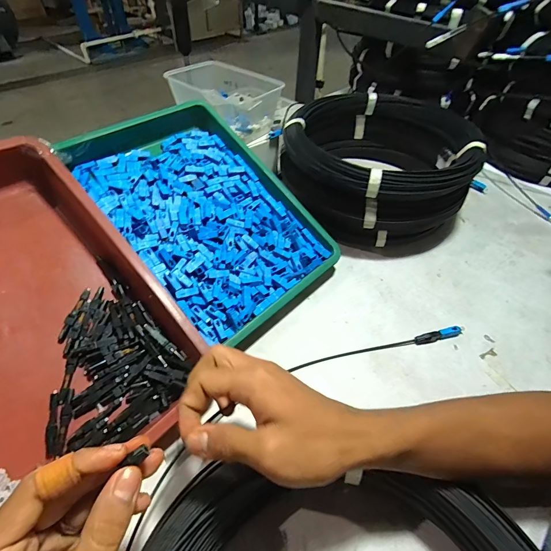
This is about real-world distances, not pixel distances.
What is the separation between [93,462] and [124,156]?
38.7cm

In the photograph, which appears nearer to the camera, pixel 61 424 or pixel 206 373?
pixel 206 373

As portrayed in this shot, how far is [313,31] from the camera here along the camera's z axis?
75.2 centimetres

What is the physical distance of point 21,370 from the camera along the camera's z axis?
314 mm

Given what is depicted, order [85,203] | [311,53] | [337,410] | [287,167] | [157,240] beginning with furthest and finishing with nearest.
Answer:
[311,53] > [287,167] > [157,240] > [85,203] > [337,410]

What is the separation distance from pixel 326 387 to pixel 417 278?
8.32 inches

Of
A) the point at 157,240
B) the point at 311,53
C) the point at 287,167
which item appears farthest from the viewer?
the point at 311,53

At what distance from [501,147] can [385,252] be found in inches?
14.55

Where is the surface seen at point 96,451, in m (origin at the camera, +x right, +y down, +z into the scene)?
(-0.101, 0.099, 0.186)

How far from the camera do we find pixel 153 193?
0.426 metres

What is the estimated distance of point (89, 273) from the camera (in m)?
0.371

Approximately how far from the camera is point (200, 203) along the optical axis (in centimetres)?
43.9

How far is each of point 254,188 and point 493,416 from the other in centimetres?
37.1

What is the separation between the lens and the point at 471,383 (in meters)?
0.359

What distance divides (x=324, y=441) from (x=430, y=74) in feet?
2.473

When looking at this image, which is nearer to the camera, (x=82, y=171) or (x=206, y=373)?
(x=206, y=373)

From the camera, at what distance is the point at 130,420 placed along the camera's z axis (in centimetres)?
31.2

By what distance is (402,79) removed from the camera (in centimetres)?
66.9

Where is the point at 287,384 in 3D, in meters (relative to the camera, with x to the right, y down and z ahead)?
(0.008, 0.073, 0.222)

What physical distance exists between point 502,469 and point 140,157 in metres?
0.508

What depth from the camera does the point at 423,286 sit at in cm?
45.5

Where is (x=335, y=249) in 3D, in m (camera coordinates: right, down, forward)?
(0.082, -0.036, 0.449)

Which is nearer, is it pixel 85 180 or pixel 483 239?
pixel 85 180
